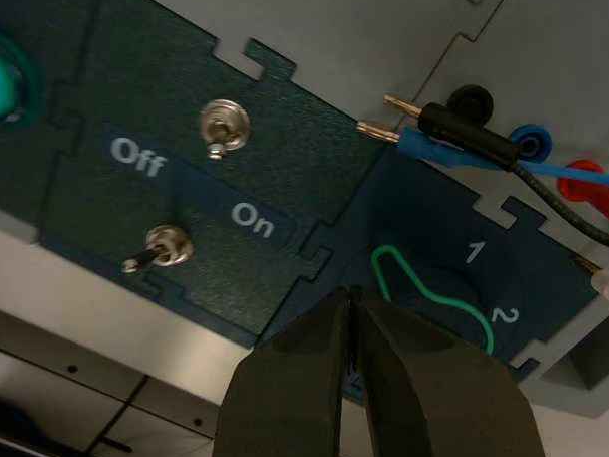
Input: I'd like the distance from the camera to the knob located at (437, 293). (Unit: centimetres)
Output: 15.6 centimeters.
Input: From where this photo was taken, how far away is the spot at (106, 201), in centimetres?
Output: 16.4 centimeters.
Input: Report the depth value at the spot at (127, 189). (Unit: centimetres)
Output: 16.0 centimeters.
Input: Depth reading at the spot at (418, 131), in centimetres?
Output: 13.3 centimeters.
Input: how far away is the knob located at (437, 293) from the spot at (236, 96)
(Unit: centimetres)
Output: 9.9 centimeters.
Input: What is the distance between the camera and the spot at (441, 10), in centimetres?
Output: 12.1 centimeters.
